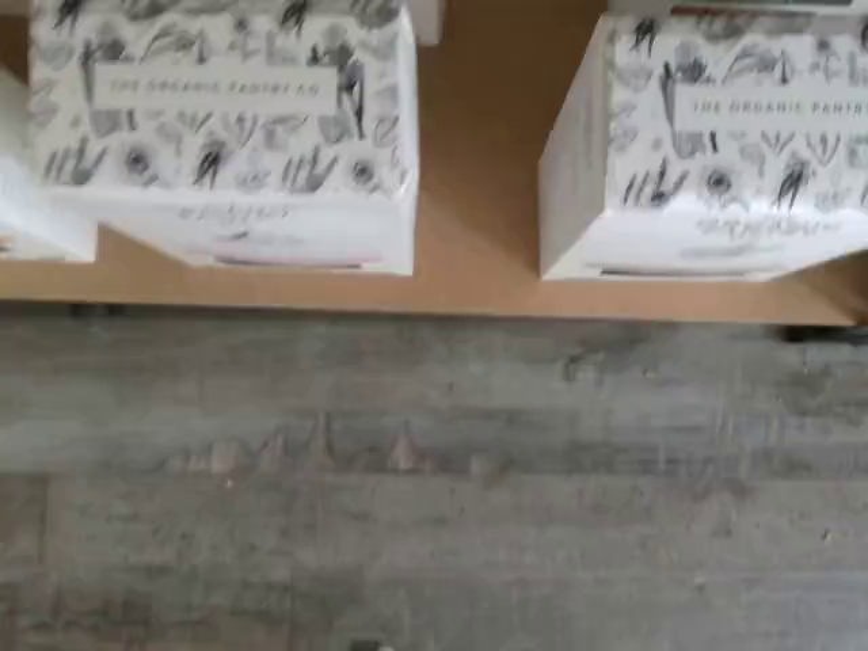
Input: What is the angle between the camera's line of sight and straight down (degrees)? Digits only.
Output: 4
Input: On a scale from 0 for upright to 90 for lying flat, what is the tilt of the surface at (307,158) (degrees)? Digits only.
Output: 81
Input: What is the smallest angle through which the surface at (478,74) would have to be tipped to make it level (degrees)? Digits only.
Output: 0
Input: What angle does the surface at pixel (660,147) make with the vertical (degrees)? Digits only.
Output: 85
